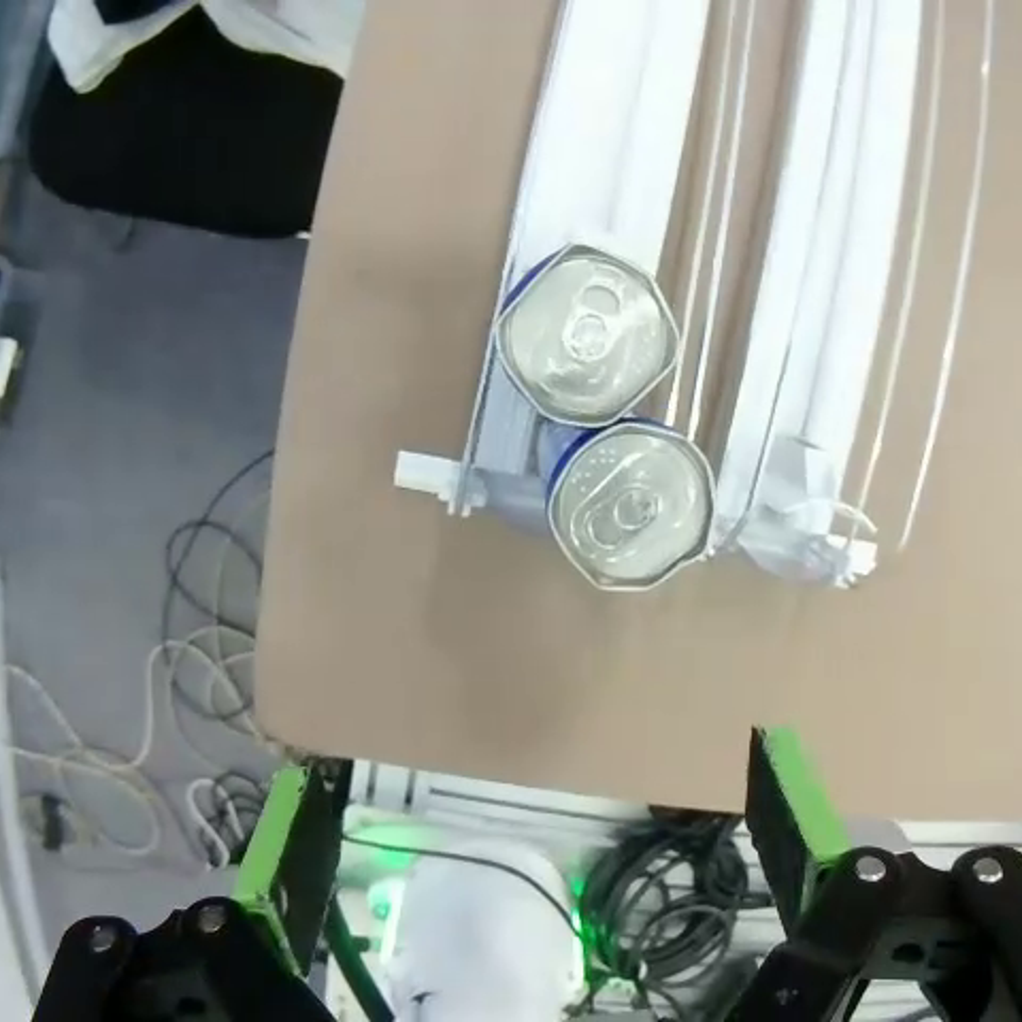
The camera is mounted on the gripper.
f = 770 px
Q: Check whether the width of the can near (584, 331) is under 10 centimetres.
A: yep
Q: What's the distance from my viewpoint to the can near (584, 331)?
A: 215 millimetres
